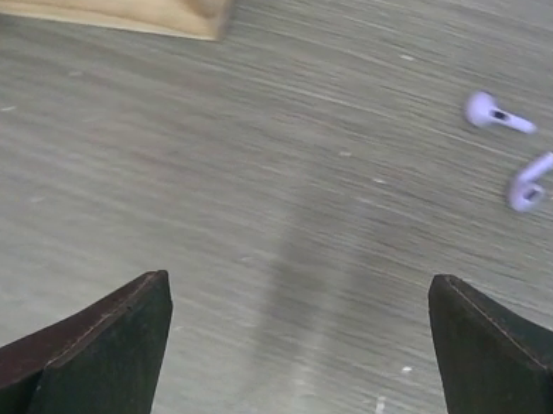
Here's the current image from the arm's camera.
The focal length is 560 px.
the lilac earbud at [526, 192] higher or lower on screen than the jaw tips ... Higher.
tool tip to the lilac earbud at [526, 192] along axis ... 90 mm.
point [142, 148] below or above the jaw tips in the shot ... Above.
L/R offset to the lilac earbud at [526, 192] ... Right: 103 mm.
